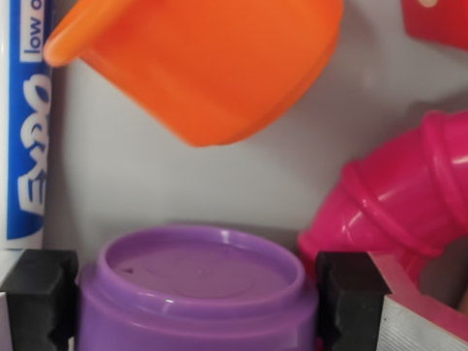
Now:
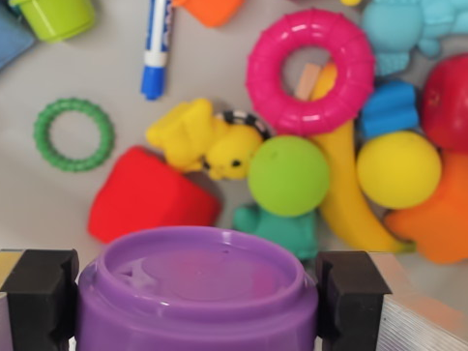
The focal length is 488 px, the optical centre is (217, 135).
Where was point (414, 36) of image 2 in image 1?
out of view
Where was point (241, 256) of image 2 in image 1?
moved
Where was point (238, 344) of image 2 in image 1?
moved
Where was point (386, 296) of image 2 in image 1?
on the gripper
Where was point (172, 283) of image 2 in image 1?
moved
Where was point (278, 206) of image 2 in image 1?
out of view
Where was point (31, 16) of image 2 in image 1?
out of view
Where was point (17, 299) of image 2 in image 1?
on the gripper
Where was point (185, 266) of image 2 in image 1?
moved
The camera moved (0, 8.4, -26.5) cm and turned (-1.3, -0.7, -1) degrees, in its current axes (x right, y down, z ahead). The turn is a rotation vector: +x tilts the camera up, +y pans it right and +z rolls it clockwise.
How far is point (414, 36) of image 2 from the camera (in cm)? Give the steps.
In image 1: out of view, so can't triangulate
Depth ~ 35.9 cm
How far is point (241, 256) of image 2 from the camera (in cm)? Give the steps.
In image 1: it moved, so can't triangulate
Depth ~ 12.6 cm
